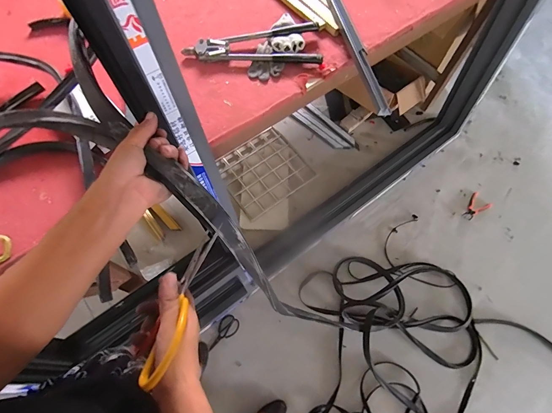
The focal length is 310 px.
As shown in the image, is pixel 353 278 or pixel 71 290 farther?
pixel 353 278

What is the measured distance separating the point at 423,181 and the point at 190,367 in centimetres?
161.2

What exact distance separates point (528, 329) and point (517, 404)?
301 millimetres

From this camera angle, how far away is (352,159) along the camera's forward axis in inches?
66.78

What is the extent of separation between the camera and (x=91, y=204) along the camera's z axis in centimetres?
33.1

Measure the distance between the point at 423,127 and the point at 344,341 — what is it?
48.47 inches

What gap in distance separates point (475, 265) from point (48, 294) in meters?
1.643

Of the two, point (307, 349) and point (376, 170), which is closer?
point (307, 349)

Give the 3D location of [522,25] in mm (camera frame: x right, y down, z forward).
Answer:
(911, -668, 1160)

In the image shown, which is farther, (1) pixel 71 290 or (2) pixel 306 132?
(2) pixel 306 132

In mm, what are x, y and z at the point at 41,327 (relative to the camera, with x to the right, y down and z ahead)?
(-239, 123, 319)

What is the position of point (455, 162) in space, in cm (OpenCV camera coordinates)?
(97.3, -23.8, 169.8)

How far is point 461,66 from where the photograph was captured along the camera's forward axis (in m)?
1.475

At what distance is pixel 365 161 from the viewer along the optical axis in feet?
5.574

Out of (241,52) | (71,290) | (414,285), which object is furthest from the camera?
(414,285)

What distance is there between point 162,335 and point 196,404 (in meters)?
0.077

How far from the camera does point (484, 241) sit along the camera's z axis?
150.9cm

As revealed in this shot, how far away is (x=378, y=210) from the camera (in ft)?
5.167

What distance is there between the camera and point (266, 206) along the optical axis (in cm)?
158.0

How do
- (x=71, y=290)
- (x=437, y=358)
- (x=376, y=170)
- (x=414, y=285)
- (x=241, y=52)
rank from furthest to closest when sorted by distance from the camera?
(x=376, y=170) → (x=414, y=285) → (x=437, y=358) → (x=241, y=52) → (x=71, y=290)

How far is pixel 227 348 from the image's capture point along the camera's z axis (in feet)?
4.306

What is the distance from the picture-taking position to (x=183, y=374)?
0.322 m

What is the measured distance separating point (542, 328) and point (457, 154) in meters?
0.902
